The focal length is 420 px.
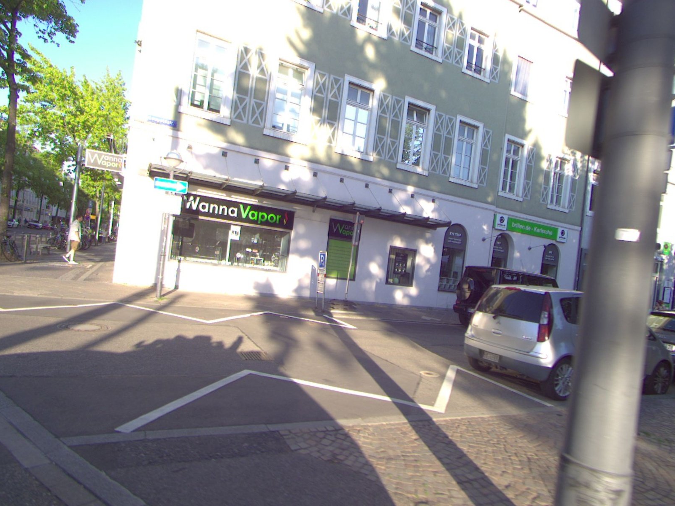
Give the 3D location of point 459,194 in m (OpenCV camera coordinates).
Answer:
(5.08, -2.33, 17.42)

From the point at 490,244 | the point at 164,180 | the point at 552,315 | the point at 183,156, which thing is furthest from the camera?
the point at 490,244

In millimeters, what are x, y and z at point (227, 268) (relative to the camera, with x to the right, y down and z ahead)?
(-3538, 481, 13385)

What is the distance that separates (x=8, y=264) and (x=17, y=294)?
641 cm

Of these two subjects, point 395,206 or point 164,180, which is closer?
point 164,180

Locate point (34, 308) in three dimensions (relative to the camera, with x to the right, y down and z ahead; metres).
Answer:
(-5.66, 0.99, 7.76)

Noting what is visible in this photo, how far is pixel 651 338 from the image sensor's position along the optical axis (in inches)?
78.4

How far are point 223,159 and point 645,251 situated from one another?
1265cm

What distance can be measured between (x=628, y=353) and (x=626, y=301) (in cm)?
24

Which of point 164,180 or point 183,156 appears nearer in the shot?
point 164,180

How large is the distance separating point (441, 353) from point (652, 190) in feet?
21.8

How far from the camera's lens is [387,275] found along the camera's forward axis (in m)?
16.0

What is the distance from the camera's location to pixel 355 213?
50.1ft

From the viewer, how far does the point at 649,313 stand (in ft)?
6.44

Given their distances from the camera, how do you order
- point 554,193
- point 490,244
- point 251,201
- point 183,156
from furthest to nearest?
point 554,193 → point 490,244 → point 251,201 → point 183,156

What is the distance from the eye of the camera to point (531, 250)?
19.7 m

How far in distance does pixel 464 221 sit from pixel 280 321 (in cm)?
1071

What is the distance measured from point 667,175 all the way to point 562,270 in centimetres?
2103

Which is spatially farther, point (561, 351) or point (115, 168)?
point (115, 168)

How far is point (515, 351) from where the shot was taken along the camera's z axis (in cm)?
592

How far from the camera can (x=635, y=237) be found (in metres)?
2.03

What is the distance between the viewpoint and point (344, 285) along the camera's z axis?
49.9ft

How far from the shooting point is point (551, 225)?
20.2 meters
